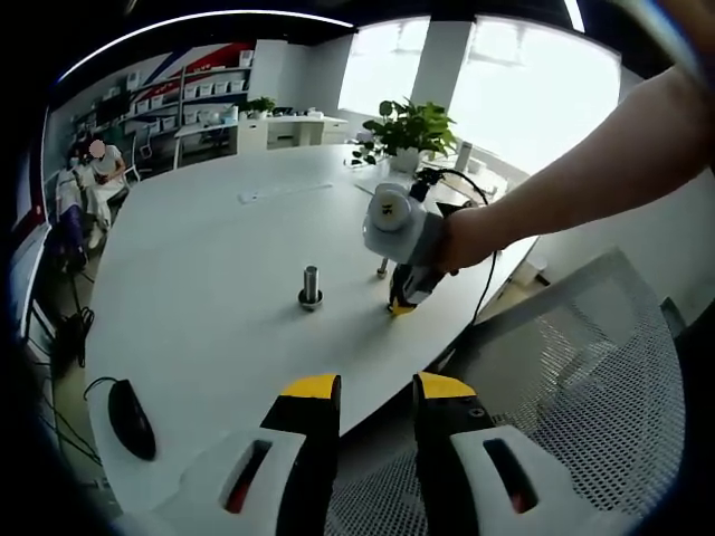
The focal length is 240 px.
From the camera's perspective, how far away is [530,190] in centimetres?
17.3

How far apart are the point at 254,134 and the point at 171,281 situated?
2.979 m

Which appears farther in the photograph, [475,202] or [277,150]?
[277,150]

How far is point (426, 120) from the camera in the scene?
0.855 metres

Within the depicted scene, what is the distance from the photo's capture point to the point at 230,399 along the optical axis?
210 mm

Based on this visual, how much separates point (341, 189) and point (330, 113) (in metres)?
4.462

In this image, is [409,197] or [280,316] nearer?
[409,197]

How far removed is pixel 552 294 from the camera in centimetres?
29.9

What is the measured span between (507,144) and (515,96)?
0.612 m

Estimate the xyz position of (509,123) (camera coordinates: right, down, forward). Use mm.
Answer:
(1486, -1621, 1896)

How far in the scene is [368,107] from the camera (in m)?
3.314

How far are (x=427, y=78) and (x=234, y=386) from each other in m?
3.374

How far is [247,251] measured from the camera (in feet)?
1.341

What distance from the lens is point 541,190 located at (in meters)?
0.165

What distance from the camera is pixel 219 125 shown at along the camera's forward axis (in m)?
2.085

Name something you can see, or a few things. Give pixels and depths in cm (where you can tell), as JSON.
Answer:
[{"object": "stud", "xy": [310, 285], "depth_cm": 31.3}, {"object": "potted plant", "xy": [411, 132], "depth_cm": 86.9}, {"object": "black mouse", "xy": [131, 419]}]

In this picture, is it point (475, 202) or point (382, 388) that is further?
point (475, 202)

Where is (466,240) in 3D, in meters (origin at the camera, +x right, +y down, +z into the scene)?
(0.093, -0.031, 0.225)
